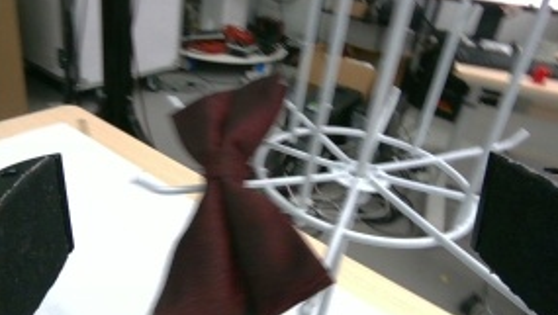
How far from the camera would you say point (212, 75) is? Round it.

Looks like 295 centimetres.

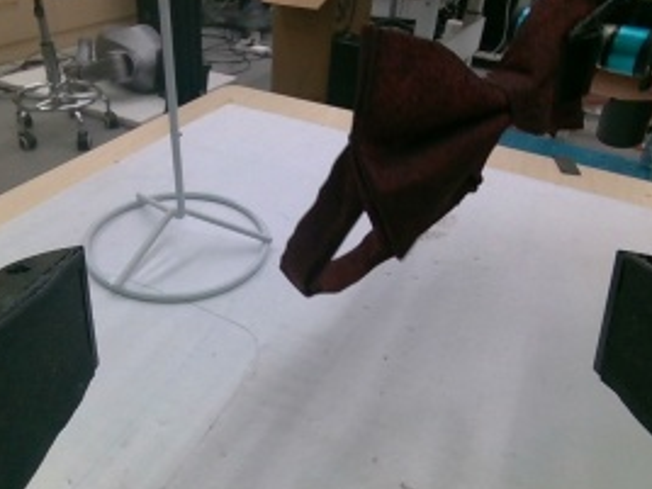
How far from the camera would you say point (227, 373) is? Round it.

Looks like 30 centimetres.

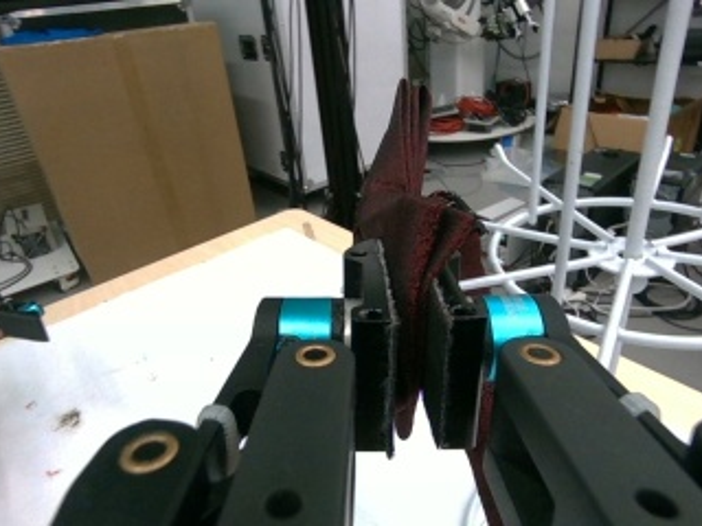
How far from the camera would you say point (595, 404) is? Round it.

Looks like 6 centimetres.

